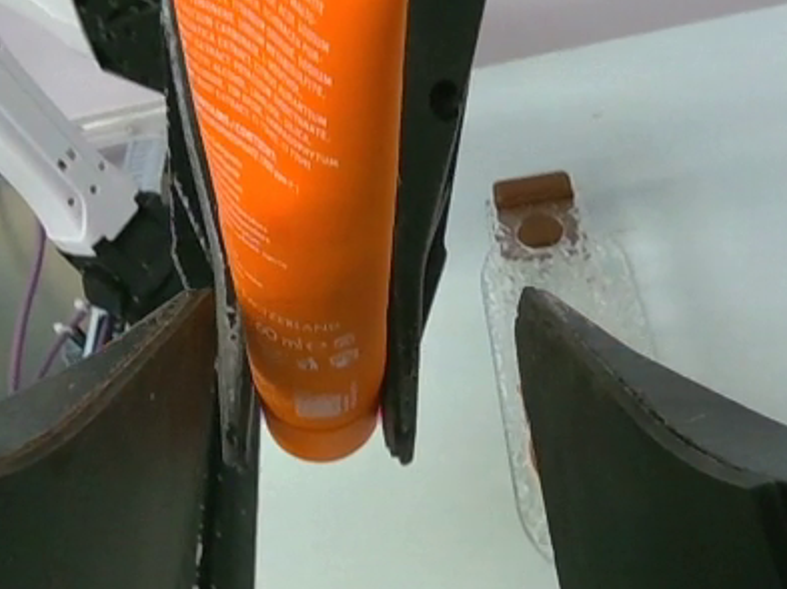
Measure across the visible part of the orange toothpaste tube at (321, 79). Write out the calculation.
True size: about 2.9 cm
Opposite edges: (194, 100), (404, 67)
Size in the image = sqrt((404 - 194)^2 + (100 - 67)^2) = 213 px
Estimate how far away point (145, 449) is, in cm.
10.0
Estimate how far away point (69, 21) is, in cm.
32.9
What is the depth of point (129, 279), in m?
0.588
